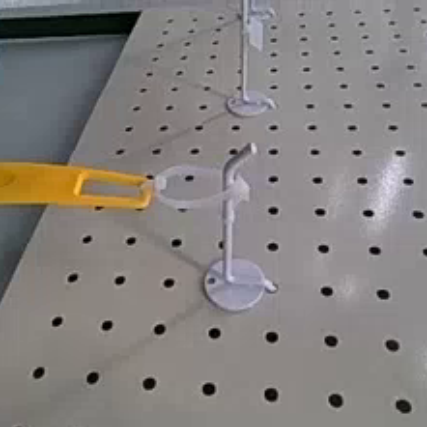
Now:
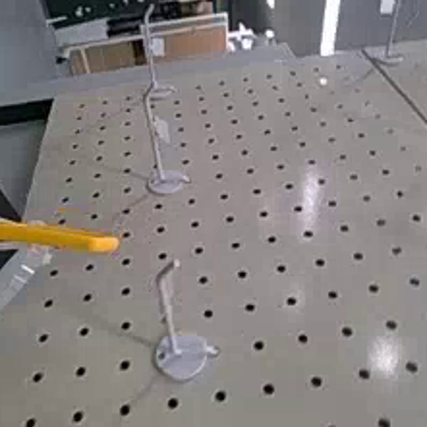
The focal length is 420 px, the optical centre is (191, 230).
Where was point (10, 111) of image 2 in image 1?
[96, 20]
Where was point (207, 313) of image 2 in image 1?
[272, 246]
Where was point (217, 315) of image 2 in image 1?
[282, 251]
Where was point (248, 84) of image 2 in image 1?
[360, 16]
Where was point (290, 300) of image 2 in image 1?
[374, 249]
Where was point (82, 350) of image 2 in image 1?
[125, 259]
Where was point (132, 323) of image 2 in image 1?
[184, 242]
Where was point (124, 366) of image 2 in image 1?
[168, 284]
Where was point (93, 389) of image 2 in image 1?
[130, 301]
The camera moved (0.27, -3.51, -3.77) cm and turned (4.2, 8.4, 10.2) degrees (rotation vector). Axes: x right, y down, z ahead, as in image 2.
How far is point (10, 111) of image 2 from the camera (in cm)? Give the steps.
Same point in image 1: (96, 20)
Lens distortion: small
Without the rotation = (96, 20) rotated by (-4.2, -8.4, -10.2) degrees = (-1, 73)
Parallax in y = 73 − 111 = -38 px
Pixels from centre = 73 − 230 = -157 px
Depth = (focal length × move down − pixels from centre × move ahead) ÷ parallax = (420 × (-3.51) − (-157) × (-3.77)) ÷ (-38) = (-1474.2 − 591.89) ÷ (-38) = -2066.09 ÷ (-38) = 54.4 cm
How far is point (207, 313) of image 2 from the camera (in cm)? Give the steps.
Same point in image 1: (272, 246)
Lens distortion: small
Without the rotation = (272, 246) rotated by (-4.2, -8.4, -10.2) degrees = (214, 267)
Parallax in y = 267 − 313 = -46 px
Pixels from centre = 267 − 230 = 37 px
Depth = (focal length × move down − pixels from centre × move ahead) ÷ parallax = (420 × (-3.51) − 37 × (-3.77)) ÷ (-46) = (-1474.2 − (-139.49)) ÷ (-46) = -1334.71 ÷ (-46) = 29.0 cm
